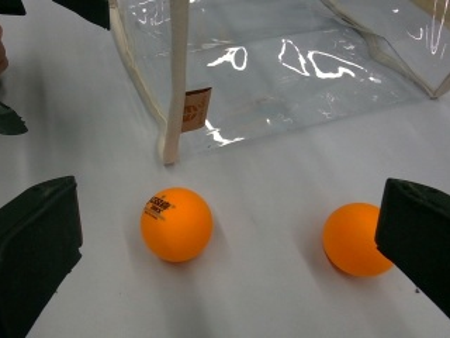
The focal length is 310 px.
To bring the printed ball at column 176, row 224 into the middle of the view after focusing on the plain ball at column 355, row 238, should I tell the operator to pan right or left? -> left
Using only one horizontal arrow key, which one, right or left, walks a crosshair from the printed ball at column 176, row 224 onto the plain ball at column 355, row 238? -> right
